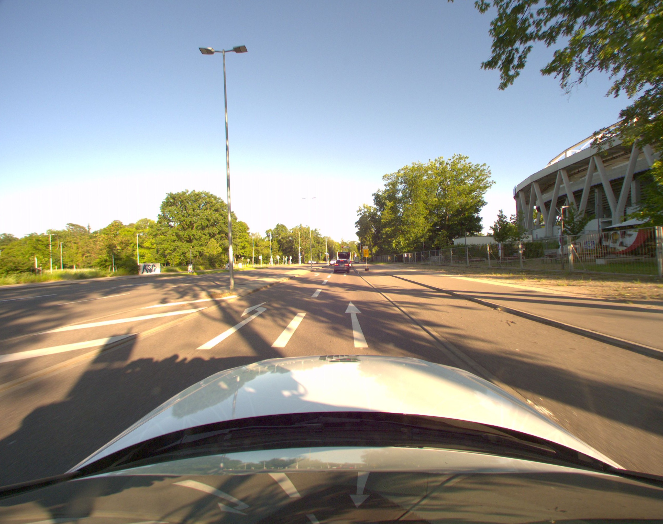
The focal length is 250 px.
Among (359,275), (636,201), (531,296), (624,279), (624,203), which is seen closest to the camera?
(531,296)

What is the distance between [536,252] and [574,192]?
3745 centimetres

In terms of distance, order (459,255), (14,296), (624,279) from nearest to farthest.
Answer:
1. (624,279)
2. (14,296)
3. (459,255)

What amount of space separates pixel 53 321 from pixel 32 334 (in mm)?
1389

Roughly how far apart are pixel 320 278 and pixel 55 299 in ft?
50.6

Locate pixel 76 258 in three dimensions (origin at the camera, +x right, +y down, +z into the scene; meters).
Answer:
(-60.27, -0.42, 57.52)

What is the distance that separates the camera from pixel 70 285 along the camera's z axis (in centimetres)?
1804

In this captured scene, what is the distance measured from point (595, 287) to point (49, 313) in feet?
58.9

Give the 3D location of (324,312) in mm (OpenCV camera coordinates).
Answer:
(-366, 1538, 7528)

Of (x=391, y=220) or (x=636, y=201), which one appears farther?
(x=391, y=220)

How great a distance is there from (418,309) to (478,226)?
56.8 metres

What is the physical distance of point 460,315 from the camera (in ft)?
20.9

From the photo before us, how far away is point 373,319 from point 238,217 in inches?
2867

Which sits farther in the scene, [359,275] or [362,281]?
[359,275]

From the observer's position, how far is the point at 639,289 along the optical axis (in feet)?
25.2

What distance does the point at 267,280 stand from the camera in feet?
58.2

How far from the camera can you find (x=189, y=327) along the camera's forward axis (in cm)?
581

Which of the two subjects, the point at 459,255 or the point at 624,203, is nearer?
the point at 459,255

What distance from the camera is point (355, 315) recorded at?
703cm

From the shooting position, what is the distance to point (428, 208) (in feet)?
198

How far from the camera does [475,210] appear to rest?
58.0m

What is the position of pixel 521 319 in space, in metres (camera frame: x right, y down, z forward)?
(4.22, 1.32, 5.65)

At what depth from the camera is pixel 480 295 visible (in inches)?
332
